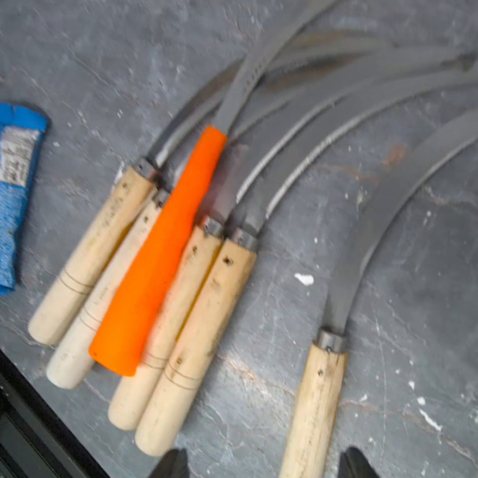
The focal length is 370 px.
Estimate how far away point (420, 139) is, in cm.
20.0
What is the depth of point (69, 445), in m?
0.270
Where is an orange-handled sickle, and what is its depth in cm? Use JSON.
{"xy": [118, 343], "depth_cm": 20.6}
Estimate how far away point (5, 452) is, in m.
0.284
